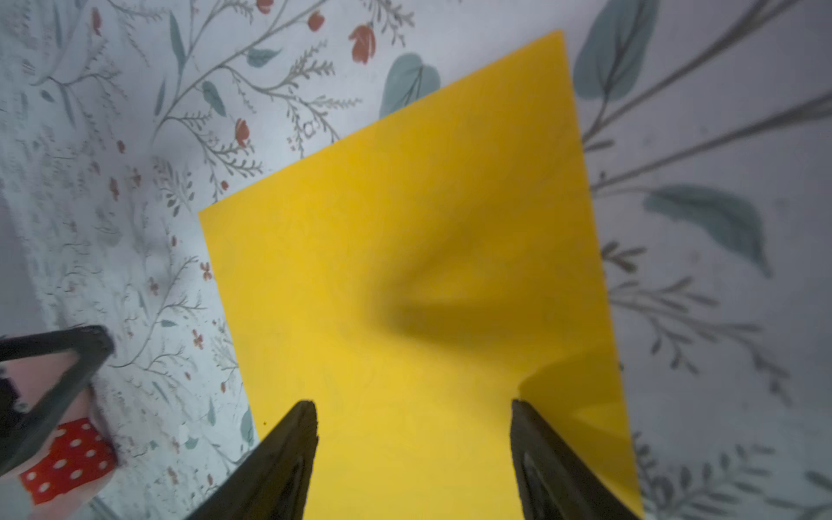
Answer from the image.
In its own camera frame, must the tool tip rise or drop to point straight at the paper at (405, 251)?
up
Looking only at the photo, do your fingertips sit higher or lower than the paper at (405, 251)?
lower
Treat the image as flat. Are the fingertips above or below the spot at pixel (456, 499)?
above
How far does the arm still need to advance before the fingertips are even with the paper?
1.3 inches
